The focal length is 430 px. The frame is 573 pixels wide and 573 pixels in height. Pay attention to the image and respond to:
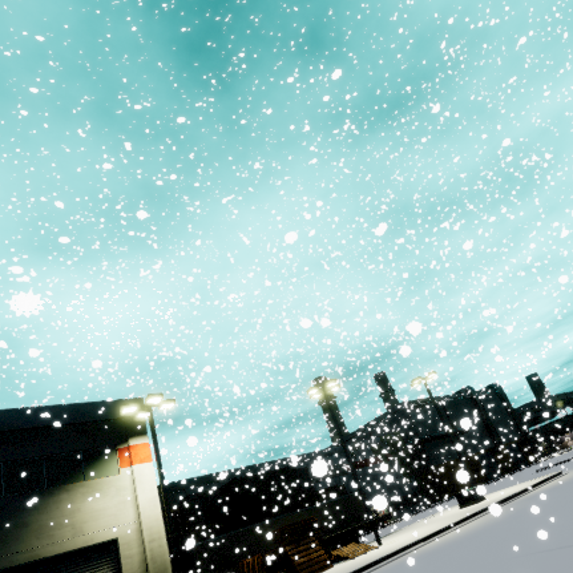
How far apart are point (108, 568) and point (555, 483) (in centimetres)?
2479

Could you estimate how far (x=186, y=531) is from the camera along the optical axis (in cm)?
2980

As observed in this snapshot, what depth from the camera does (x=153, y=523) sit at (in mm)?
18928

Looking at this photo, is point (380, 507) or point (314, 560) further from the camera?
point (314, 560)

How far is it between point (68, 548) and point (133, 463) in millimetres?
4214

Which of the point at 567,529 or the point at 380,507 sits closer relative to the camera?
the point at 380,507

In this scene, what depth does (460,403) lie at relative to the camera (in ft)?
246

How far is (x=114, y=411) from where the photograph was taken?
21.3 metres

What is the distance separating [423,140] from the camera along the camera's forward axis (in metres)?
9.67

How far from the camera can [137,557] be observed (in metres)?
17.9

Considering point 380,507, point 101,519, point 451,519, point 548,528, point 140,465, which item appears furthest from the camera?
point 451,519

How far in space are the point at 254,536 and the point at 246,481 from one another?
6.89 m

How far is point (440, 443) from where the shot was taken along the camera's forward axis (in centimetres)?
6557

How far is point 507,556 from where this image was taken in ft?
31.2

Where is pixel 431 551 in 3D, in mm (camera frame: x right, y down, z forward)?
(5687, 10389, 15090)

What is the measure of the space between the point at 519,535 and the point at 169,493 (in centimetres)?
3697

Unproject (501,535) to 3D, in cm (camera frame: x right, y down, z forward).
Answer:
(719, 832, 1276)

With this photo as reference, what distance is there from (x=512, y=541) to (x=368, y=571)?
22.6 ft

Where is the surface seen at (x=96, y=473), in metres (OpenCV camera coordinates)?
(-8.75, 8.84, 19.45)

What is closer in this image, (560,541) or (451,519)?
(560,541)

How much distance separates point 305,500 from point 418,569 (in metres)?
25.6

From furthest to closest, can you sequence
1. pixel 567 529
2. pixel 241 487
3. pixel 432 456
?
1. pixel 432 456
2. pixel 241 487
3. pixel 567 529

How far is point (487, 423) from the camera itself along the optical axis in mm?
72920
